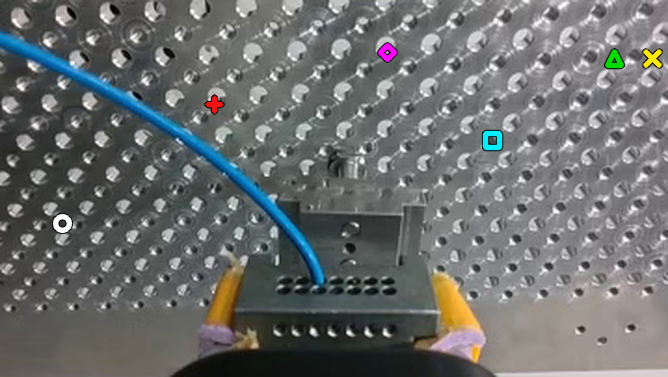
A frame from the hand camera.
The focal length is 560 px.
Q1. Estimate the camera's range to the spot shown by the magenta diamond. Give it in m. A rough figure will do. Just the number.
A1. 0.26

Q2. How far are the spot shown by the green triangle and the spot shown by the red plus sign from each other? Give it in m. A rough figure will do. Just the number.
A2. 0.18

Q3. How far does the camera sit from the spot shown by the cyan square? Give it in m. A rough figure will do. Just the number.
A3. 0.28

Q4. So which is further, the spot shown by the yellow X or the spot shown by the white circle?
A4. spot shown by the white circle

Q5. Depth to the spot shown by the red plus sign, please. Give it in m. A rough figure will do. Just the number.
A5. 0.27

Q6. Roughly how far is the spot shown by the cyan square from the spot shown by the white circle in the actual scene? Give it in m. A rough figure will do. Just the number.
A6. 0.23

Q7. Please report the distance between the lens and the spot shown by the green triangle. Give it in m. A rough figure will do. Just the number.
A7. 0.26

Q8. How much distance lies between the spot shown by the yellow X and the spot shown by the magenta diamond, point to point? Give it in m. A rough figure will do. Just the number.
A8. 0.12

